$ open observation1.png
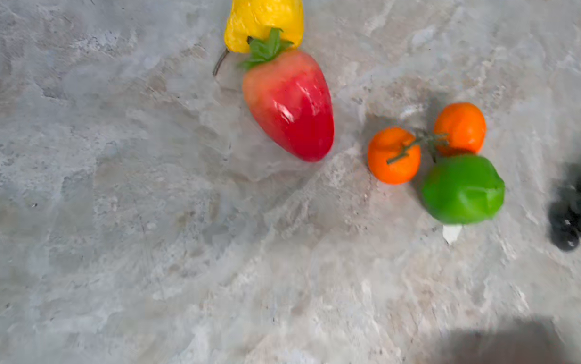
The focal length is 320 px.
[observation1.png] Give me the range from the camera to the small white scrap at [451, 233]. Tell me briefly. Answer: About 24.8 centimeters.
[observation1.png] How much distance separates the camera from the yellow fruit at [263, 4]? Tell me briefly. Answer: About 23.5 centimeters from the camera.
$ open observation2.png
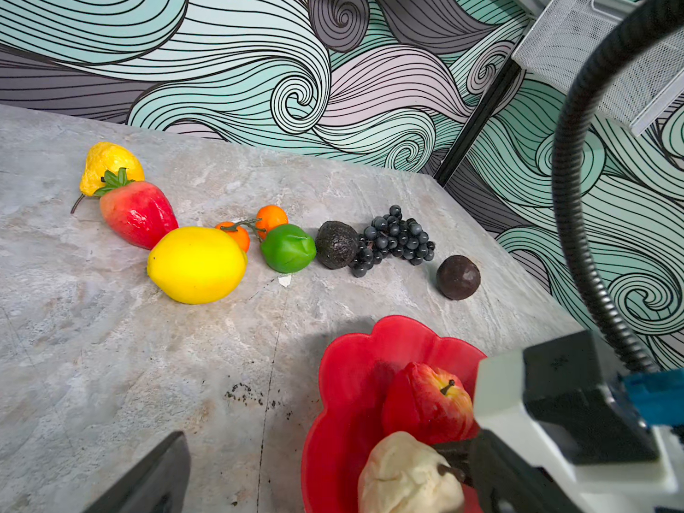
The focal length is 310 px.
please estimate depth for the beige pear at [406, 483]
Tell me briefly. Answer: 18.0 centimeters or so.
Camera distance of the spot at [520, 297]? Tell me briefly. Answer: Depth: 58.2 centimeters.
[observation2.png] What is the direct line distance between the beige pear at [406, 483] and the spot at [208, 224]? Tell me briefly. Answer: Approximately 32.8 centimeters.
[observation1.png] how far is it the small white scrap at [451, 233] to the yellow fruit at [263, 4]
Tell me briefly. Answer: I'd say 21.6 centimeters.
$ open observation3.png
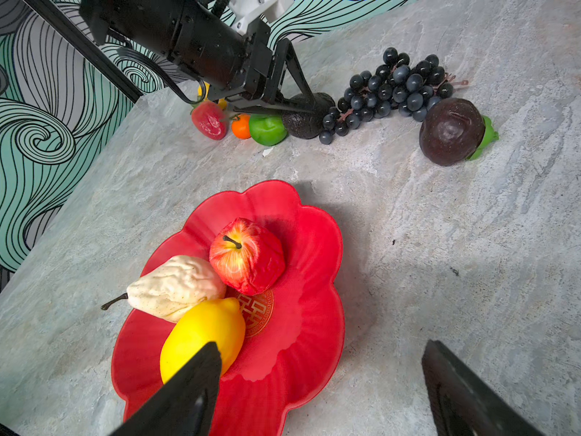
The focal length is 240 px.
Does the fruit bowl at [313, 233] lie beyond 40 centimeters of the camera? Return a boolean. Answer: False
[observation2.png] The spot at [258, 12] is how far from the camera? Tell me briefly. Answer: Estimated at 47.7 centimeters.
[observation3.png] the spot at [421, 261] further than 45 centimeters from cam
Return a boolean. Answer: False
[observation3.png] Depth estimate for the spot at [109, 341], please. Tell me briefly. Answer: I'd estimate 36.1 centimeters.
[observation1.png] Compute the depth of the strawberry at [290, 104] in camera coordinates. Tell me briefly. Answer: Roughly 22.2 centimeters.
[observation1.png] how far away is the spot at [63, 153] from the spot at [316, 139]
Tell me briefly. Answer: I'd say 17.1 centimeters.
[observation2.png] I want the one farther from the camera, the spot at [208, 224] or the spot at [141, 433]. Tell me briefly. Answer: the spot at [208, 224]
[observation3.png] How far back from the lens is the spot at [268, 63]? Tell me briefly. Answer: 25.4 centimeters.
